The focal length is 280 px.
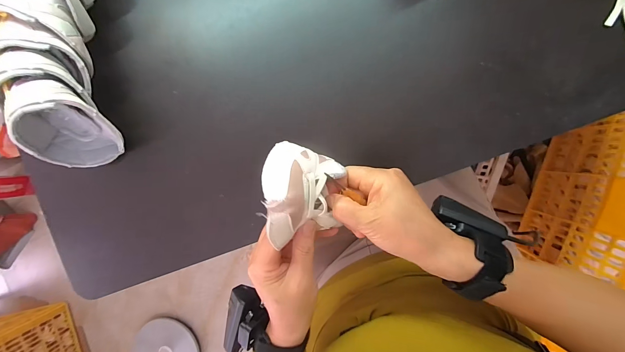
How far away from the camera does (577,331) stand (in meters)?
0.244

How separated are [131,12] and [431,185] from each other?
485 mm

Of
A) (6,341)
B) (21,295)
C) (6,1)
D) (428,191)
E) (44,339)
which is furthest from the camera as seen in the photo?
(21,295)

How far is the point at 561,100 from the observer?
0.284 m

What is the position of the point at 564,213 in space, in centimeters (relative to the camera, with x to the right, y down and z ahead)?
(50.5, 7.5, 56.7)

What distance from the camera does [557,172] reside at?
622 mm

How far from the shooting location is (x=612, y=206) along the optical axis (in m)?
0.470

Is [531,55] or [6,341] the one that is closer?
[531,55]

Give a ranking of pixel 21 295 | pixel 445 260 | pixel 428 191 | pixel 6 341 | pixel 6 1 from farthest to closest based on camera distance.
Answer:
pixel 21 295
pixel 6 341
pixel 428 191
pixel 6 1
pixel 445 260

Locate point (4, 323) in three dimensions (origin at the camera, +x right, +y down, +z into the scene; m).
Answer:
(-1.286, 0.616, 1.179)

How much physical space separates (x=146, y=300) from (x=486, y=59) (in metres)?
1.448

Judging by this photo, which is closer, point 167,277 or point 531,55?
point 531,55

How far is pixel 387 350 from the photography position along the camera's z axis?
0.873 feet

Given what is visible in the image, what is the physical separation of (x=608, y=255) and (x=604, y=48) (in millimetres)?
369

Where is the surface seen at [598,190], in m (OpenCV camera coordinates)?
(0.516, 0.026, 0.510)

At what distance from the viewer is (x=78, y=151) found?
0.349 metres

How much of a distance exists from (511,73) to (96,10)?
0.487m

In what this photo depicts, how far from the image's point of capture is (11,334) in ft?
3.598

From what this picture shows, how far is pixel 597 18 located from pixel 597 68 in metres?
0.048

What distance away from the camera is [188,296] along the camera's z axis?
1.213 metres

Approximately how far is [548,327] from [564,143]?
0.525m

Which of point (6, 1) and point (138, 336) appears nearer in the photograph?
point (6, 1)

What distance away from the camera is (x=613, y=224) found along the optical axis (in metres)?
0.459
